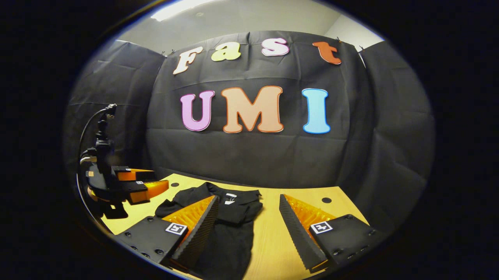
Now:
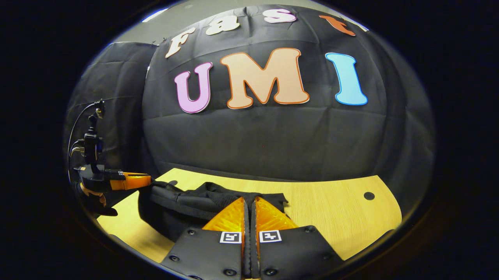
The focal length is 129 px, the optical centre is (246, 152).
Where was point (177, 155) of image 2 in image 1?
[176, 163]
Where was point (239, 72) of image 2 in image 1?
[235, 105]
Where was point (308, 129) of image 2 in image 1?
[279, 150]
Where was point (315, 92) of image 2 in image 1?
[289, 123]
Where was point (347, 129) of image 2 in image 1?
[309, 150]
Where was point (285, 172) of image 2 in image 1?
[261, 181]
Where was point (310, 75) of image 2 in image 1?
[284, 112]
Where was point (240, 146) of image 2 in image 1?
[229, 160]
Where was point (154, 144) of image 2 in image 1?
[156, 152]
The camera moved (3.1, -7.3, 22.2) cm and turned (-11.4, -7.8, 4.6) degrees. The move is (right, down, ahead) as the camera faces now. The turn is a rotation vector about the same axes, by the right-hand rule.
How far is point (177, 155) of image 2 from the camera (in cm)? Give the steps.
In image 1: (176, 163)
Lens distortion: too large to triangulate
Depth: about 75.6 cm
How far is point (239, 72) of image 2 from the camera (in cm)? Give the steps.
In image 1: (235, 105)
Lens distortion: too large to triangulate
Depth: about 46.3 cm
